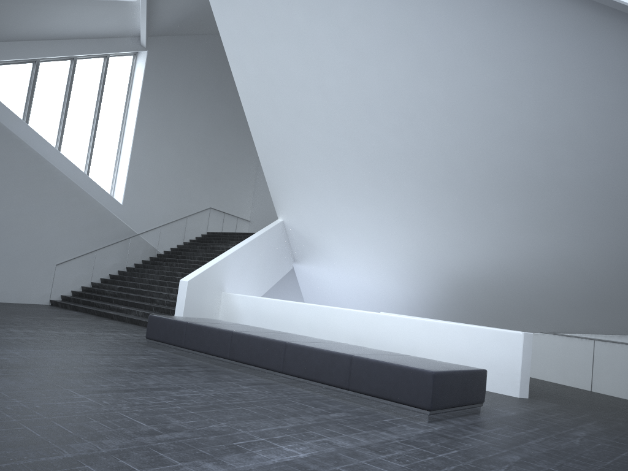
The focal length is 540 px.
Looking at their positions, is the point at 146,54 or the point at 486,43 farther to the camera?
the point at 146,54

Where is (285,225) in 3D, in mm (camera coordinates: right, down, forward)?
(-973, -324, 18566)

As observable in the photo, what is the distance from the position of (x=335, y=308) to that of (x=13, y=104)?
38.6 feet

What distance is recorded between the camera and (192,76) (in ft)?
74.5

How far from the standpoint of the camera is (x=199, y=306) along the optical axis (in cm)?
1336

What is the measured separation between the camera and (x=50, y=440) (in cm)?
384

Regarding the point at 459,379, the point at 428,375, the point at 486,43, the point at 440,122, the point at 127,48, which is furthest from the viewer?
the point at 127,48

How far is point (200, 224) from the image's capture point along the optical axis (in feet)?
78.1

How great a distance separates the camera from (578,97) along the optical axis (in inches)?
330

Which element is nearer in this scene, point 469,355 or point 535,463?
point 535,463

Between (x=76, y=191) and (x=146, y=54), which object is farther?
(x=146, y=54)

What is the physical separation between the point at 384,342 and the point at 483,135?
445 centimetres

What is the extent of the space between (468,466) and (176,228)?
1928 centimetres

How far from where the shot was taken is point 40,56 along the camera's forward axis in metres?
16.3

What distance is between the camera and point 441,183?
1181 cm

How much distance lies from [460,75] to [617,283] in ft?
16.3

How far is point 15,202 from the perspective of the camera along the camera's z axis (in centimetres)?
1587

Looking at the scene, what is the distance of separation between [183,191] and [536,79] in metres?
16.6

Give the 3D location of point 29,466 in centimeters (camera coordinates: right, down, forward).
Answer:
(-173, 140, 329)

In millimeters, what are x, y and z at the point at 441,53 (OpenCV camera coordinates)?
(2236, -3195, 9555)

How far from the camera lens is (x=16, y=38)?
15475 mm

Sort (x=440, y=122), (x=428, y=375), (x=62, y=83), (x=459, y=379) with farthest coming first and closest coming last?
1. (x=62, y=83)
2. (x=440, y=122)
3. (x=459, y=379)
4. (x=428, y=375)

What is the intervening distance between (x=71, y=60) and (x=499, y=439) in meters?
17.7
